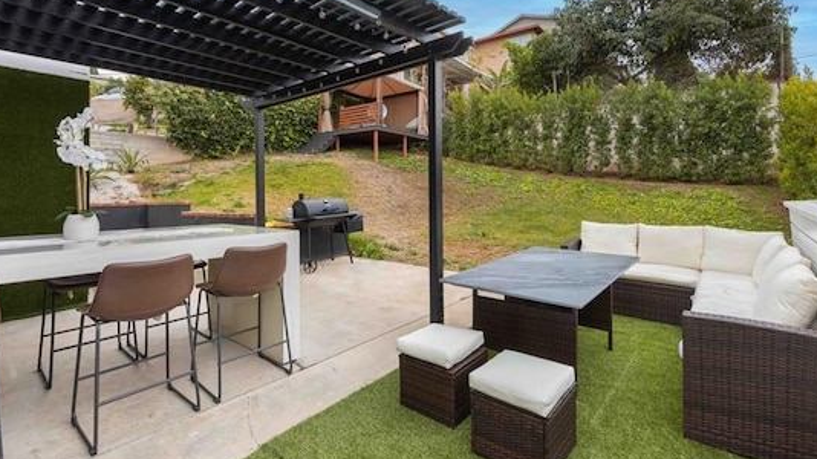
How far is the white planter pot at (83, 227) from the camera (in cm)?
295.7
